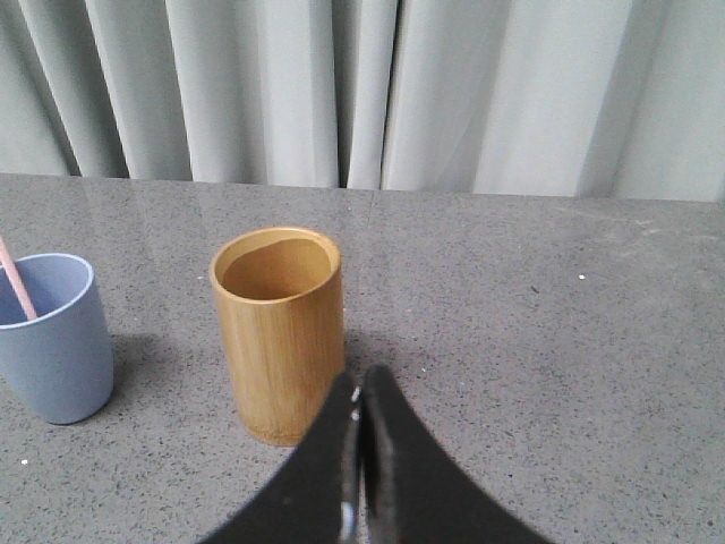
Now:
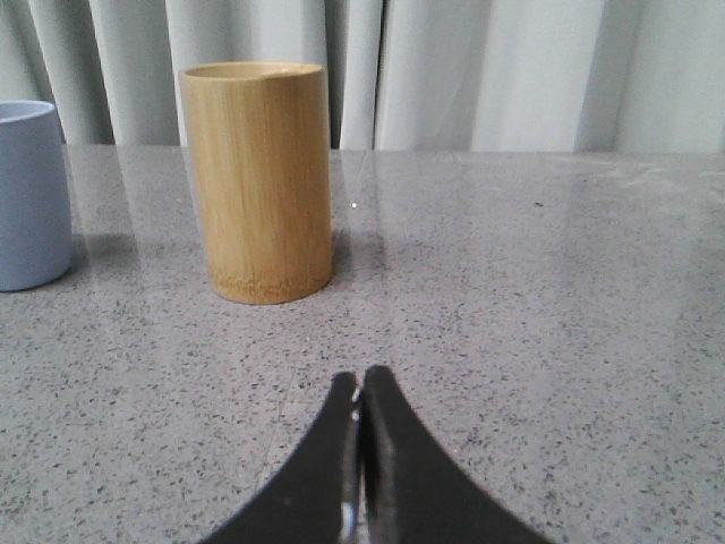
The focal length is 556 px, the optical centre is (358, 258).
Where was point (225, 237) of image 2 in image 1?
[254, 402]
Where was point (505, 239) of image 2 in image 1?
[501, 347]
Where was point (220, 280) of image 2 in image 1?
[248, 425]
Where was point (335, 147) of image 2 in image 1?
[344, 188]
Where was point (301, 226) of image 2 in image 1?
[320, 390]
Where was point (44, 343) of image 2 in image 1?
[106, 499]
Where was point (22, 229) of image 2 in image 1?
[74, 384]
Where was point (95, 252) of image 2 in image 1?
[132, 362]
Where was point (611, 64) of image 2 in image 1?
[617, 115]
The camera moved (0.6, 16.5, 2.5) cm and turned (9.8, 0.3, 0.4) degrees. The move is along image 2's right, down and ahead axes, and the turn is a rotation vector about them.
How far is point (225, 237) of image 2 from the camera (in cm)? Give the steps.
Same point in image 1: (254, 402)
Lens distortion: small
Without the rotation = (254, 402) rotated by (-9.8, -0.3, -0.4) degrees = (246, 510)
Shift in y = 510 - 237 = 273 px
Pixels from centre = 510 - 258 = 252 px
Depth = (focal length * move down - pixels from centre * move ahead) / shift = (556 * 16.5 - 252 * 2.5) / 273 = (9174 - 630) / 273 = 8544 / 273 = 31.3 cm
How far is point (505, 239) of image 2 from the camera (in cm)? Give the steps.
Same point in image 1: (501, 347)
Lens distortion: small
Without the rotation = (501, 347) rotated by (-9.8, -0.3, -0.4) degrees = (505, 447)
Shift in y = 447 - 239 = 208 px
Pixels from centre = 447 - 258 = 189 px
Depth = (focal length * move down - pixels from centre * move ahead) / shift = (556 * 16.5 - 189 * 2.5) / 208 = (9174 - 472.5) / 208 = 8701.5 / 208 = 41.8 cm
